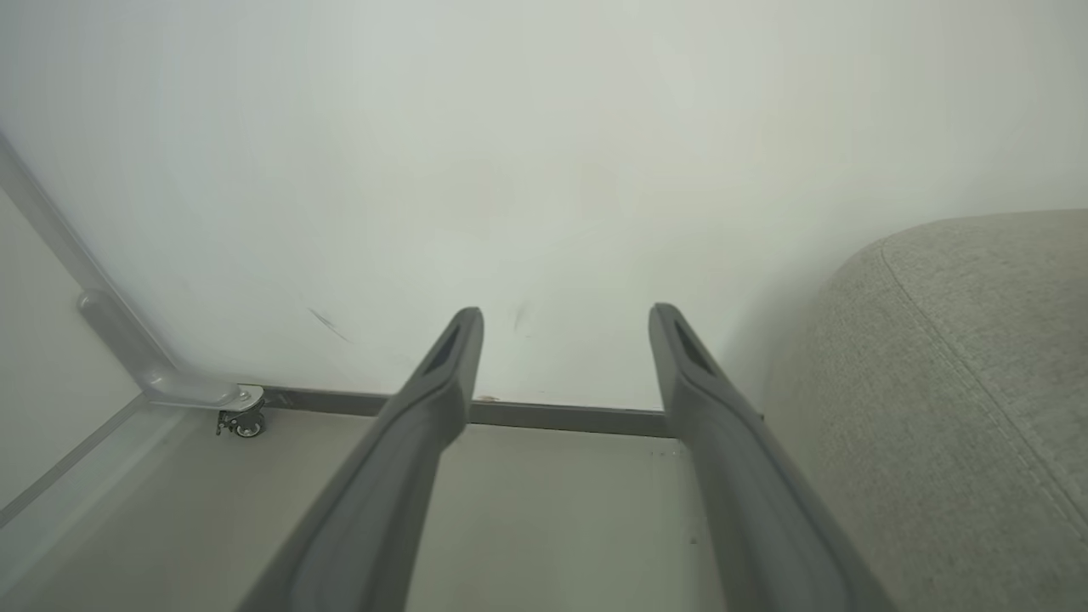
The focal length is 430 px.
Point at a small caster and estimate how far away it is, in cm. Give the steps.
Position in the image: (243, 422)
Edges: (217, 423), (264, 418)
Span in the image = √((264 - 217)² + (423 - 418)²) = 47 px
Actual span ≈ 6.5 cm
Depth = focal length · actual span / span in the image = 430 · 6.5 / 47 = 59.5 cm
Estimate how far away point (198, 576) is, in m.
0.460
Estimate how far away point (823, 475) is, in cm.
25.1
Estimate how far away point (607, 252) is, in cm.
39.2
